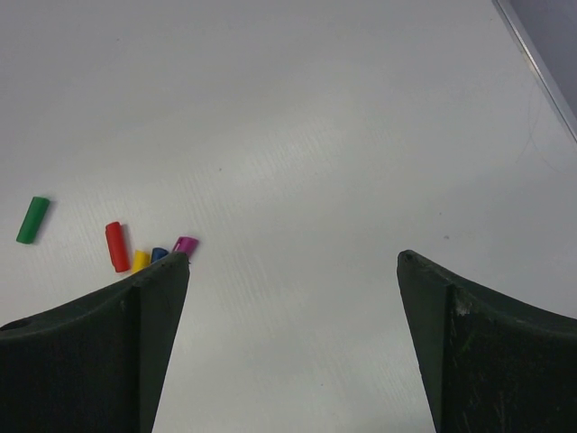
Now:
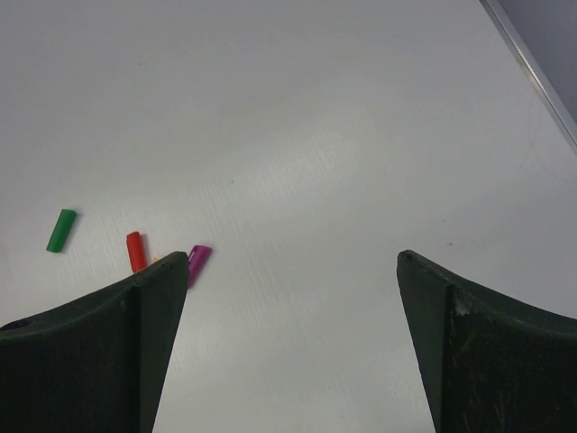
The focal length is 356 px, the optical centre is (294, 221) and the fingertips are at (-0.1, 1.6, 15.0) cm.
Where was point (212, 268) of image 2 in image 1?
[198, 260]
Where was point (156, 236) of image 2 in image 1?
[138, 227]
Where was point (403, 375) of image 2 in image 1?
[397, 372]
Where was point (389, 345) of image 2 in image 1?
[383, 340]
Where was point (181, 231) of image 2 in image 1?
[165, 221]
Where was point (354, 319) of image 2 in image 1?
[346, 314]
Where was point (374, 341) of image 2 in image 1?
[367, 337]
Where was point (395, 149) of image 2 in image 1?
[387, 137]
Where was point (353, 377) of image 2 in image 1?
[346, 374]
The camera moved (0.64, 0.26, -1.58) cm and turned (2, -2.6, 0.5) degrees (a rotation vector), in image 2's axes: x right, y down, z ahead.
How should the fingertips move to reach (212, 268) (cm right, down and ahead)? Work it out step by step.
In image 1: (198, 260)
Lens distortion: small
Without the rotation = (198, 260) rotated by (-2, 2.6, -0.5) degrees = (215, 273)
Shift in y = 273 − 268 = 5 px, too small to triangulate
Depth ≈ 31.5 cm
Right of the camera = (x − centre x) × depth ÷ focal length = (212 − 294) × 31.5 ÷ 356 = -7.3 cm
Down from the camera = (y − centre y) × depth ÷ focal length = (268 − 221) × 31.5 ÷ 356 = 4.2 cm
Offset = (right, down, depth) − fingertips = (-7.3, 4.2, 31.5) − (-0.1, 1.6, 15.0) = (-7.2, 2.6, 16.5) cm
Is that point where the fingertips would close? no
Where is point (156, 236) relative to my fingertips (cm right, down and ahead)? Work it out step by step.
In image 1: (138, 227)
Lens distortion: small
Without the rotation = (138, 227) rotated by (-2, 2.6, -0.5) degrees = (157, 240)
Shift in y = 240 − 236 = 4 px, too small to triangulate
Depth ≈ 32.4 cm
Right of the camera = (x − centre x) × depth ÷ focal length = (156 − 294) × 32.4 ÷ 356 = -12.6 cm
Down from the camera = (y − centre y) × depth ÷ focal length = (236 − 221) × 32.4 ÷ 356 = 1.4 cm
Offset = (right, down, depth) − fingertips = (-12.6, 1.4, 32.4) − (-0.1, 1.6, 15.0) = (-12.5, -0.2, 17.4) cm
Is that point where the fingertips would close? no
